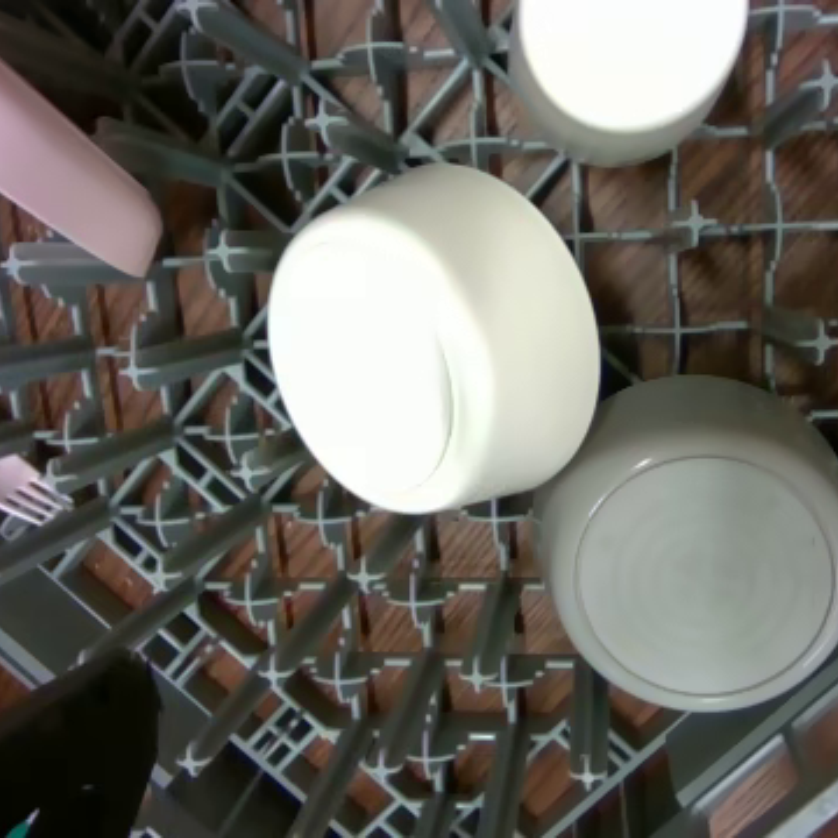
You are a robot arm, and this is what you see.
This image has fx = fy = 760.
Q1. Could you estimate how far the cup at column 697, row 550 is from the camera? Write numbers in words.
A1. twenty-four centimetres

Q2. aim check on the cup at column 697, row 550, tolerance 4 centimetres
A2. no

